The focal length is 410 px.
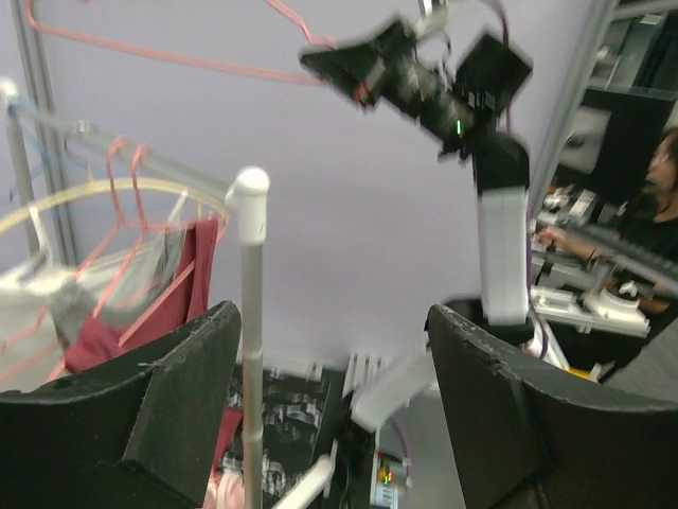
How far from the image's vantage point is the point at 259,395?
1.536 feet

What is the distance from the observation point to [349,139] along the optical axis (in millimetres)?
820

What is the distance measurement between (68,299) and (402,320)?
706mm

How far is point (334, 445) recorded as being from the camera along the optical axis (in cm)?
71.6

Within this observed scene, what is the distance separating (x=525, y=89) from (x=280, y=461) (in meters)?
0.80

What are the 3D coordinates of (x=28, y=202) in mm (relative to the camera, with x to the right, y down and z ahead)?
(-533, -96, 697)

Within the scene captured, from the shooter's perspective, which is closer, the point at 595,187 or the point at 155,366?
the point at 155,366

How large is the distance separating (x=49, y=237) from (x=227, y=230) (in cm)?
42.4

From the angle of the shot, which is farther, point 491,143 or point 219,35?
point 219,35

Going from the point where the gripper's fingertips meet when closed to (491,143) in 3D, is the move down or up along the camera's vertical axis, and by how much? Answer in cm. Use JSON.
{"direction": "up", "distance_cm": 14.5}

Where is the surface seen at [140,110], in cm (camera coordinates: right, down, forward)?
(-41.5, -30.6, 84.9)

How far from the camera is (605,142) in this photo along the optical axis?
2.614 ft

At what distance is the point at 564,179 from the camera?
35.25 inches

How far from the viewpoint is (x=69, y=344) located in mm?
487

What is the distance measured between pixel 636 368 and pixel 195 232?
2882mm

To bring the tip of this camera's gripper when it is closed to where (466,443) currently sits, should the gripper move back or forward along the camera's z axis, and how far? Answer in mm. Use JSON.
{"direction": "back", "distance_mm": 41}

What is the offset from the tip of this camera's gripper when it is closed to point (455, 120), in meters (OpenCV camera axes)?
(0.129, -0.172, 0.306)

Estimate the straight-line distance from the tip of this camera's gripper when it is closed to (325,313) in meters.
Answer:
0.87

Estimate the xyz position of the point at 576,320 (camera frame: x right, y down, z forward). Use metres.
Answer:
(0.764, 0.202, 1.324)

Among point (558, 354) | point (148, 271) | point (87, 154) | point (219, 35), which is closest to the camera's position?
point (148, 271)

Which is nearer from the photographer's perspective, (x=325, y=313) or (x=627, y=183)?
(x=627, y=183)

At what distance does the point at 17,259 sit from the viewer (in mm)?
890

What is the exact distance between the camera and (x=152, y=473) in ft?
0.26

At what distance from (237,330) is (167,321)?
49.6 cm

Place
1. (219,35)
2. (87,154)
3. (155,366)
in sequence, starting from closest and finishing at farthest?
1. (155,366)
2. (219,35)
3. (87,154)

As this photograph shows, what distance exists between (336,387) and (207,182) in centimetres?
67.2

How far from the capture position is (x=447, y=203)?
2.788 feet
